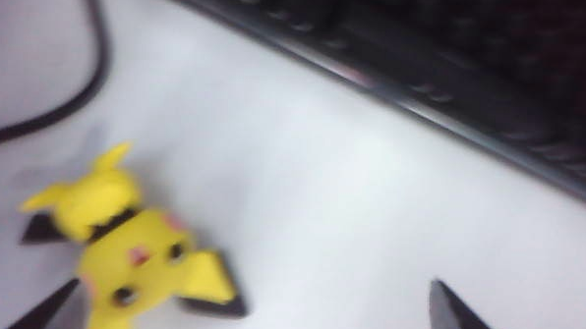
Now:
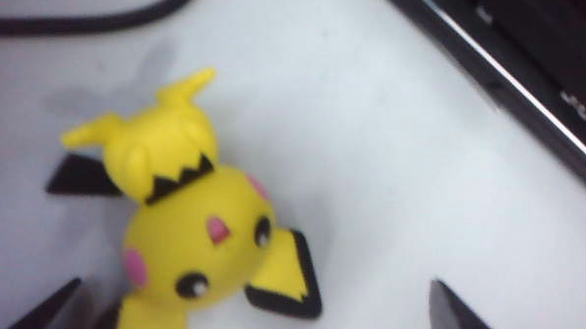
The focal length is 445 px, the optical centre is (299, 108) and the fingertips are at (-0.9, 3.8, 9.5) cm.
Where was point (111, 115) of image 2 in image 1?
[55, 185]
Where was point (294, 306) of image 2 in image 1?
[221, 309]
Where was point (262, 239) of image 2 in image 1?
[174, 258]
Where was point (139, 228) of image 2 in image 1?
[83, 261]
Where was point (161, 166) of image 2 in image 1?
[92, 217]
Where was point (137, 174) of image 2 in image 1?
[75, 225]
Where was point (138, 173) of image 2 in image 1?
[76, 224]
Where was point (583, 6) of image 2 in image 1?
[405, 19]
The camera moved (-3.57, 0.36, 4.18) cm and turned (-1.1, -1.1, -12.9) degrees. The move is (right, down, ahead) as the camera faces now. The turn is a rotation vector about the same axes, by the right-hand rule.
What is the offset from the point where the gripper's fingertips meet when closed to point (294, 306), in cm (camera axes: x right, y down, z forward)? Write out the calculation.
Match in image 1: (221, 309)
Lens distortion: small
Without the rotation = (221, 309) rotated by (1.1, 1.1, 12.9) degrees = (189, 277)
Shift in x = 189 − 294 = -105 px
Pixels from centre = 189 − 299 = -110 px
Depth = (focal length × move right − pixels from centre × move ahead) ÷ shift = (445 × (-3.57) − (-110) × 4.18) ÷ (-105) = (-1588.65 − (-459.8)) ÷ (-105) = -1128.85 ÷ (-105) = 10.8 cm
Right of the camera = (x − centre x) × depth ÷ focal length = (294 − 299) × 10.8 ÷ 445 = -0.1 cm
Down from the camera = (y − centre y) × depth ÷ focal length = (306 − 108) × 10.8 ÷ 445 = 4.8 cm
Offset = (right, down, depth) − fingertips = (-0.1, 4.8, 10.8) − (-0.9, 3.8, 9.5) = (0.8, 1.0, 1.3) cm
Would the fingertips close on that exact spot? maybe
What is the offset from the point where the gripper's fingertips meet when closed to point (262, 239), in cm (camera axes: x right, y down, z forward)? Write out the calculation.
Match in image 1: (174, 258)
Lens distortion: small
Without the rotation = (174, 258) rotated by (1.1, 1.1, 12.9) degrees = (155, 217)
Shift in x = 155 − 262 = -107 px
Pixels from centre = 155 − 299 = -144 px
Depth = (focal length × move right − pixels from centre × move ahead) ÷ shift = (445 × (-3.57) − (-144) × 4.18) ÷ (-107) = (-1588.65 − (-601.92)) ÷ (-107) = -986.73 ÷ (-107) = 9.2 cm
Right of the camera = (x − centre x) × depth ÷ focal length = (262 − 299) × 9.2 ÷ 445 = -0.8 cm
Down from the camera = (y − centre y) × depth ÷ focal length = (239 − 108) × 9.2 ÷ 445 = 2.7 cm
Offset = (right, down, depth) − fingertips = (-0.8, 2.7, 9.2) − (-0.9, 3.8, 9.5) = (0.1, -1.1, -0.3) cm
Would the fingertips close on that exact spot? maybe
